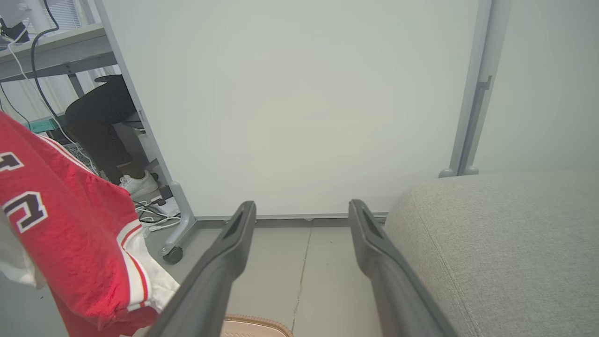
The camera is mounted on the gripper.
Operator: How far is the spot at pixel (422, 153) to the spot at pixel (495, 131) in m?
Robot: 0.204 metres.
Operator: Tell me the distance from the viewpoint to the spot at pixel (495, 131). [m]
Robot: 0.655 metres.
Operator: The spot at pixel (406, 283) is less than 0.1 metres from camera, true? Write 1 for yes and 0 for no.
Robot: 1
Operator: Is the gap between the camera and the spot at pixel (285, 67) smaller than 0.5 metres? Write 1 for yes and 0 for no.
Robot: 0
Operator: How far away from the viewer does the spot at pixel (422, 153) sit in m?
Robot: 0.712 metres.
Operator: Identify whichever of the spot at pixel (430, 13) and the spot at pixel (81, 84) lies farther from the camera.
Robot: The spot at pixel (81, 84).
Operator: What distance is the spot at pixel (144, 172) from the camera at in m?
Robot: 1.379 metres.
